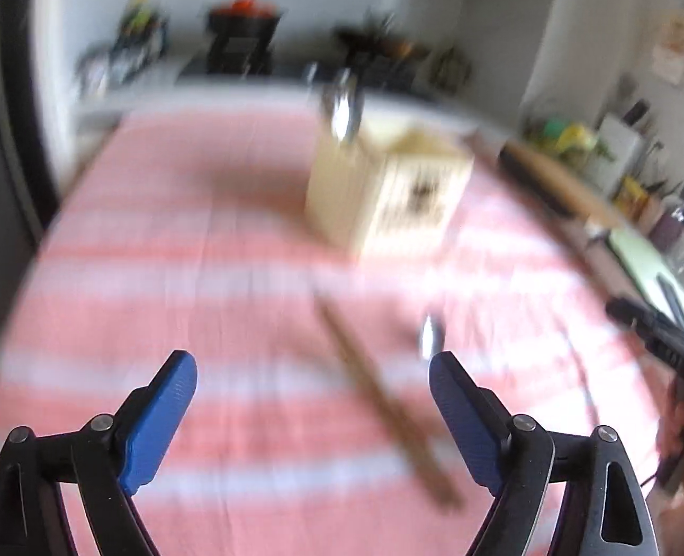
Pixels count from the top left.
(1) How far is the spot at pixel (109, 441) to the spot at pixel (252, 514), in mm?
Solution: Roughly 168 millimetres in a straight line.
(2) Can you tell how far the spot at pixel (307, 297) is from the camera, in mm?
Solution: 317 millimetres.
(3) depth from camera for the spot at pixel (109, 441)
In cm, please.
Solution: Approximately 5.7 centimetres.
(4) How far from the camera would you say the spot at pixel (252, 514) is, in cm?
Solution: Depth: 17.4 centimetres.
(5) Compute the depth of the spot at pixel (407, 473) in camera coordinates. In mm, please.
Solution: The camera is 220 millimetres from the spot at pixel (407, 473).
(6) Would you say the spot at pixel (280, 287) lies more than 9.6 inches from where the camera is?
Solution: Yes.
